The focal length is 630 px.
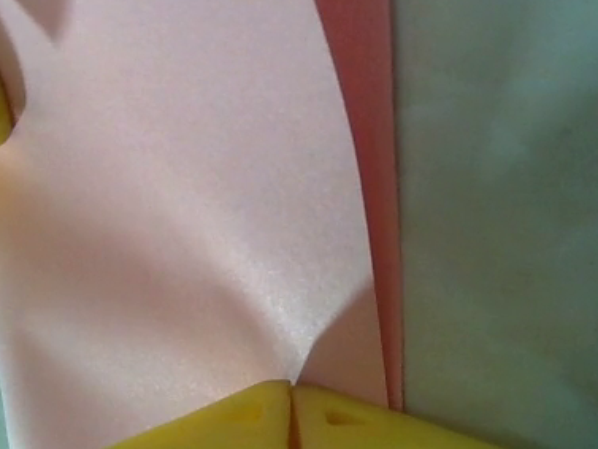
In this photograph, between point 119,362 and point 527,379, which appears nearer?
point 527,379

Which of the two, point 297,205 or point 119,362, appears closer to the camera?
point 297,205

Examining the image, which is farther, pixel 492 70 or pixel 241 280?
pixel 241 280

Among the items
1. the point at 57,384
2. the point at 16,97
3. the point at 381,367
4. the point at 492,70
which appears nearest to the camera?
the point at 492,70

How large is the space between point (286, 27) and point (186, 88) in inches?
0.75

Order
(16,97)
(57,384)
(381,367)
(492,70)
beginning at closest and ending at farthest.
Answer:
(492,70) → (381,367) → (16,97) → (57,384)

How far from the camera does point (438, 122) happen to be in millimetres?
65

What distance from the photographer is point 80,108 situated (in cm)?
9.9

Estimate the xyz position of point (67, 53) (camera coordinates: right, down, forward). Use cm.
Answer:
(-3.6, -2.7, 9.6)

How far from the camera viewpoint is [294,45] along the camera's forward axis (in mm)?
70

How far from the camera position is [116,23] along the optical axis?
0.282ft

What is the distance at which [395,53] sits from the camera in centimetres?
6.4

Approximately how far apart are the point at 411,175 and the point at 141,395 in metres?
0.073

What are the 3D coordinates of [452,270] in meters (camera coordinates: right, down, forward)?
(0.017, 0.005, 0.070)

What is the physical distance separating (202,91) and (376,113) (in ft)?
0.083

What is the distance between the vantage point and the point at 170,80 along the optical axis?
0.084 metres

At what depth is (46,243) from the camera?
0.121m

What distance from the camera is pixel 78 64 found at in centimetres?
9.5

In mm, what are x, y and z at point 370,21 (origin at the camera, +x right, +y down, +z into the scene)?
(7, -21, 64)

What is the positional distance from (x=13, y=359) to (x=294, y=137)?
106 mm

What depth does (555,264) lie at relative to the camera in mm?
63

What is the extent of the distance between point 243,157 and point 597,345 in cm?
4.6

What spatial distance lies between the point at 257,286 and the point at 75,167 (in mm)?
41
